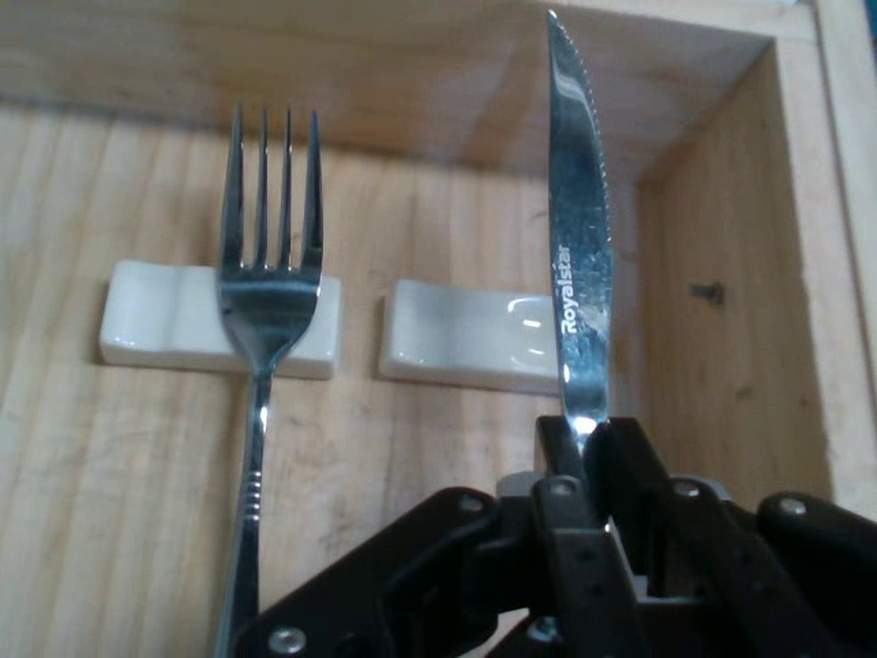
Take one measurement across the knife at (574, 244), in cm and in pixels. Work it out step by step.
Physical size: about 1.4 cm
Edges: (550, 245), (610, 244)
Apparent size = sqrt((610 - 550)^2 + (245 - 244)^2) = 60 px
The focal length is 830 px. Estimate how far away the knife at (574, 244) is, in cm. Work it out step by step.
Depth = focal length * physical size / apparent size = 830 * 1.4 / 60 = 19.4 cm
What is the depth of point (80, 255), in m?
0.28
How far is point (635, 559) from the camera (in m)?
0.15
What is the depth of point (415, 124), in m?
0.30
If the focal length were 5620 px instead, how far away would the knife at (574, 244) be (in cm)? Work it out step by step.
Depth = focal length * physical size / apparent size = 5620 * 1.4 / 60 = 131.1 cm
